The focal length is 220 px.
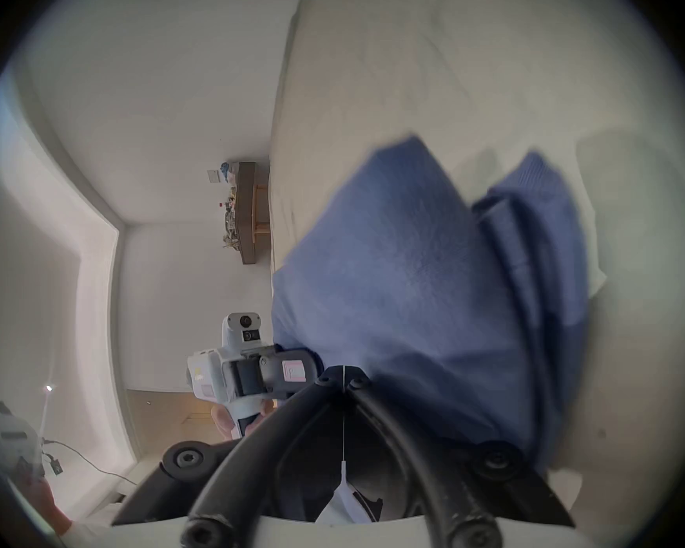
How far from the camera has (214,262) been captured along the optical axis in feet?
7.60

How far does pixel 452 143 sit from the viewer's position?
0.08 meters

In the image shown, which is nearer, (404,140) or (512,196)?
(512,196)

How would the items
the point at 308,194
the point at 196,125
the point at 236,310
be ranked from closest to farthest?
the point at 308,194
the point at 196,125
the point at 236,310

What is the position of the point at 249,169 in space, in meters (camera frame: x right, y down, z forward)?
(-0.769, -0.859, 1.606)

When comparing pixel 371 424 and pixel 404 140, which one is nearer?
pixel 371 424

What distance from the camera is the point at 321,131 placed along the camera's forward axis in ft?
0.84

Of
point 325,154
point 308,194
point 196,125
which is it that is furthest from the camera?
point 196,125

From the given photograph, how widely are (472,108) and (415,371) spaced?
119 mm

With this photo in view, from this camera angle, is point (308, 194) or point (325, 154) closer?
point (325, 154)

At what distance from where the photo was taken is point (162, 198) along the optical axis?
1.69 m

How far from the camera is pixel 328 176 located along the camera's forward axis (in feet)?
0.78

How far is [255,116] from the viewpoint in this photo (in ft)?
3.98

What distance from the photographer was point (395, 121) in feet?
0.38

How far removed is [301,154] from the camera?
1.257 ft

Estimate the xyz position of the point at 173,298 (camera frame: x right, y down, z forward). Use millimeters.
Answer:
(-1949, 284, 2081)

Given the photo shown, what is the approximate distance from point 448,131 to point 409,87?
0.154ft

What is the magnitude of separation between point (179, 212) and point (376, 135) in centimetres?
270.6

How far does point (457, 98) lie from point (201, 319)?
273.6 cm

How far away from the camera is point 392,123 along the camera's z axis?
4.67 inches

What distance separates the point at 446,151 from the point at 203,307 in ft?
8.88

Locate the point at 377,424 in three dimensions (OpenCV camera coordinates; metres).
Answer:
(0.012, 0.053, 0.066)

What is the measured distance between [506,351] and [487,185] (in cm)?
6.1
